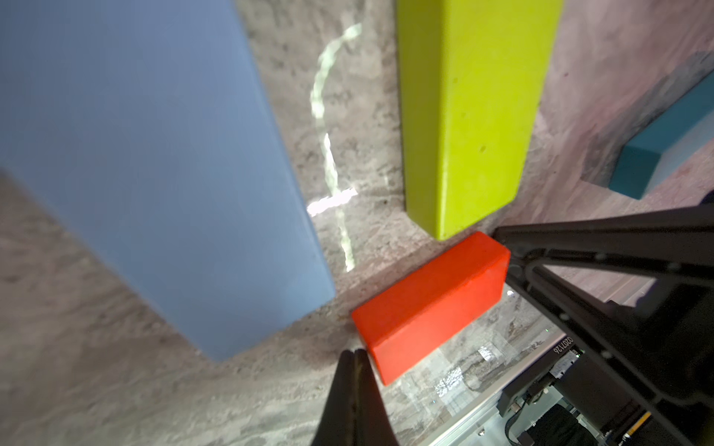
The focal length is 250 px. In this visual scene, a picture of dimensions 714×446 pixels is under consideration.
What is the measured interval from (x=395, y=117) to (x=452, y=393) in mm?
209

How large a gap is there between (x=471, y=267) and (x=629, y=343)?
0.200ft

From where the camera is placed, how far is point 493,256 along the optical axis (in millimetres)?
92

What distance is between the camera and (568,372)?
0.298 metres

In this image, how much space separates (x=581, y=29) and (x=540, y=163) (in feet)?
0.135

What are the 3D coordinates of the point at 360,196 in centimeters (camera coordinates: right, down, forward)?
(0.2, -0.6, 6.7)

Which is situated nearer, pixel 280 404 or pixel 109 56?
pixel 109 56

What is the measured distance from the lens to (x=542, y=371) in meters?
0.289

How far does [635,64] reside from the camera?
98 millimetres

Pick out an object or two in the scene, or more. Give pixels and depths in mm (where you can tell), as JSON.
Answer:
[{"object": "teal block", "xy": [664, 155]}, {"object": "lime green block", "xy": [471, 108], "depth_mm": 50}, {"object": "light blue block", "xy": [155, 155], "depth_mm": 31}]

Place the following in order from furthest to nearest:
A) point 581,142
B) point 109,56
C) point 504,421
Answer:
point 504,421
point 581,142
point 109,56

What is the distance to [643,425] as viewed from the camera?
0.248 m

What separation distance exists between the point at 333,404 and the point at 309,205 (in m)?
0.051

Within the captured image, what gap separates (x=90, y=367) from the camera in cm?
5.5

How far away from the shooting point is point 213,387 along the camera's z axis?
0.246 feet

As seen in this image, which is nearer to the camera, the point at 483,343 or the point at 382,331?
the point at 382,331

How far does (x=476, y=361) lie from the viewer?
183 millimetres

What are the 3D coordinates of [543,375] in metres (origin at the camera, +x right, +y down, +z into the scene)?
(0.225, 0.173, 0.296)
